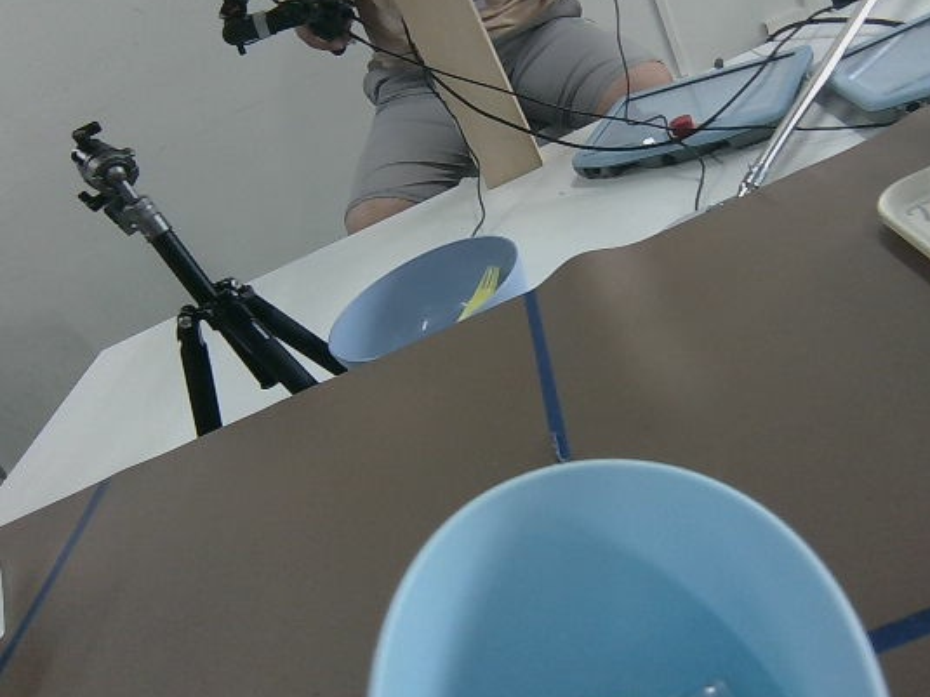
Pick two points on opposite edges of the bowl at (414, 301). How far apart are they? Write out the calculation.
True size ≈ 19.3 cm
Edges: (329, 339), (517, 253)
Size in the image = √((517 − 329)² + (339 − 253)²) = 207 px
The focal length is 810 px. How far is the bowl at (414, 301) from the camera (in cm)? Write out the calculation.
Depth = focal length × true size ÷ size in the image = 810 × 19.3 ÷ 207 = 75.5 cm
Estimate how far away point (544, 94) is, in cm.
142.3
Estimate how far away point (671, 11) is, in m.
2.369
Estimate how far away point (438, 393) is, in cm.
58.0
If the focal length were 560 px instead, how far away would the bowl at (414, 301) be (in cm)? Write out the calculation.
Depth = focal length × true size ÷ size in the image = 560 × 19.3 ÷ 207 = 52.2 cm
